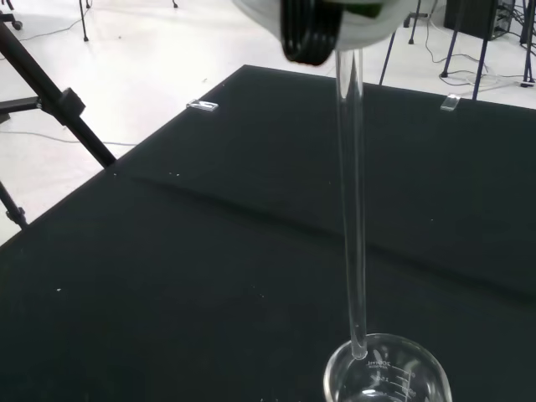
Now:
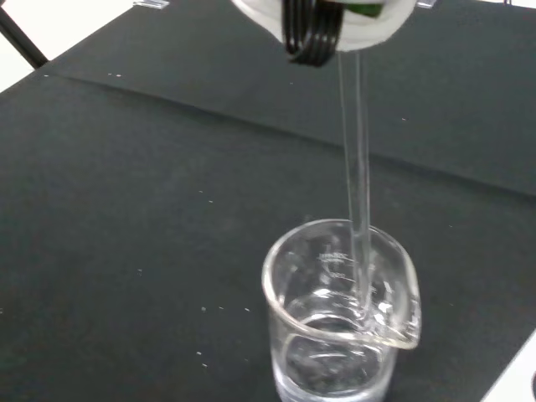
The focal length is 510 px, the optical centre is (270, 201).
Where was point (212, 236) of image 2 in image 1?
[265, 330]
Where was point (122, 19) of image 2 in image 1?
[178, 121]
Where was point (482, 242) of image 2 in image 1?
[508, 342]
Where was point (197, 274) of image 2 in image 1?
[253, 367]
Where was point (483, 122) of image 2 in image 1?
[505, 225]
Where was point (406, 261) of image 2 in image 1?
[444, 375]
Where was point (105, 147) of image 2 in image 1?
[168, 243]
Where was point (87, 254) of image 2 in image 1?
[157, 345]
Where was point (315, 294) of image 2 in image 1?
[363, 393]
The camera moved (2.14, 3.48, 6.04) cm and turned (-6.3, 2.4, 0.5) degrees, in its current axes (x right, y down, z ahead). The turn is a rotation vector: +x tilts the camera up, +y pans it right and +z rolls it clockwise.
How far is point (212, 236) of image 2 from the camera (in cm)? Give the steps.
Same point in image 1: (265, 330)
Lens distortion: small
Without the rotation = (265, 330) rotated by (6.3, -2.4, -0.5) degrees = (245, 272)
Parallax in y = 272 - 236 = 36 px
Pixels from centre = 272 - 201 = 71 px
Depth = (focal length * move down - pixels from centre * move ahead) / parallax = (510 * 3.48 - 71 * 6.04) / 36 = (1774.8 - 428.84) / 36 = 1345.96 / 36 = 37.4 cm
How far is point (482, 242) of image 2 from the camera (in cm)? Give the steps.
Same point in image 1: (508, 342)
Lens distortion: small
Without the rotation = (508, 342) rotated by (6.3, -2.4, -0.5) degrees = (478, 279)
Parallax in y = 279 - 242 = 37 px
Pixels from centre = 279 - 201 = 78 px
Depth = (focal length * move down - pixels from centre * move ahead) / parallax = (510 * 3.48 - 78 * 6.04) / 37 = (1774.8 - 471.12) / 37 = 1303.68 / 37 = 35.2 cm
